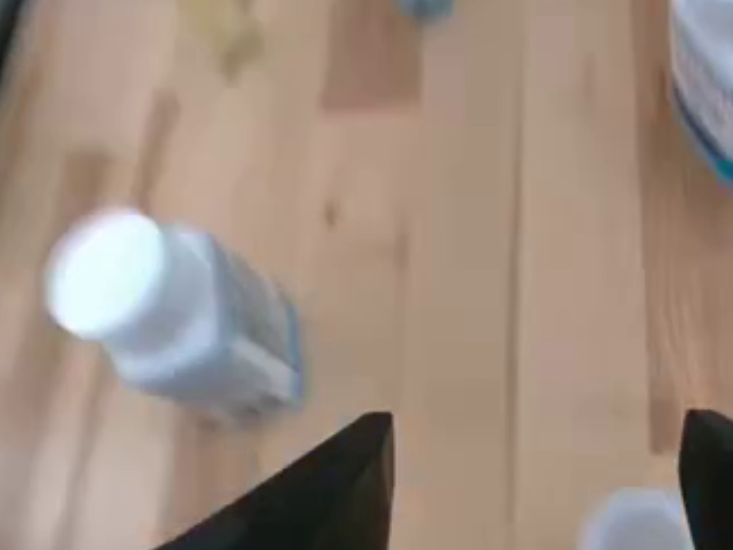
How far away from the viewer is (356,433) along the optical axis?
9.7 cm

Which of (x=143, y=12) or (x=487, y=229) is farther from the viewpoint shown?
(x=143, y=12)

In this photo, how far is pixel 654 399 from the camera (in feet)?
0.740

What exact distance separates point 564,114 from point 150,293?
6.54 inches

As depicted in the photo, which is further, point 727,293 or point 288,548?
point 727,293

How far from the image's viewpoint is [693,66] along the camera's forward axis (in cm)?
20.6

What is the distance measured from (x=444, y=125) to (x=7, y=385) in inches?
8.58

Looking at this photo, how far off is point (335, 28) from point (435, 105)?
7.2cm

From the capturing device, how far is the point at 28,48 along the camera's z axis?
42.9 cm

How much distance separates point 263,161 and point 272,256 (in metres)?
0.048

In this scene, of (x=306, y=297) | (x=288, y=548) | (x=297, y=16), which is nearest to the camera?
(x=288, y=548)

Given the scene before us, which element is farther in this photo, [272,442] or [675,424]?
[272,442]

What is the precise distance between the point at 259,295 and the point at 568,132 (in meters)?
0.131

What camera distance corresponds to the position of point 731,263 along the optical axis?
0.764ft

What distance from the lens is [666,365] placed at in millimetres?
228

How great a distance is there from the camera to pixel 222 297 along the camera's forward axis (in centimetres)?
24.0

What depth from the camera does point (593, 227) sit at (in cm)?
25.8

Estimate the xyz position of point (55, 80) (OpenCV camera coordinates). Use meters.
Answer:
(-0.158, -0.099, 0.410)

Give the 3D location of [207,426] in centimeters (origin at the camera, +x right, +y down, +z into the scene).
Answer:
(-6.0, 5.8, 28.9)

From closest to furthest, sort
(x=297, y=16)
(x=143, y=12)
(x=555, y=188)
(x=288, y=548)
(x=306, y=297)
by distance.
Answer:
(x=288, y=548)
(x=555, y=188)
(x=306, y=297)
(x=297, y=16)
(x=143, y=12)

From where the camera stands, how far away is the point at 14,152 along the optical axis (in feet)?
1.307

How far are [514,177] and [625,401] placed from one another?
9.7 cm

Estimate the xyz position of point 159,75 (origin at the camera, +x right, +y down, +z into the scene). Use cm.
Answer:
(-9.8, -9.6, 38.0)
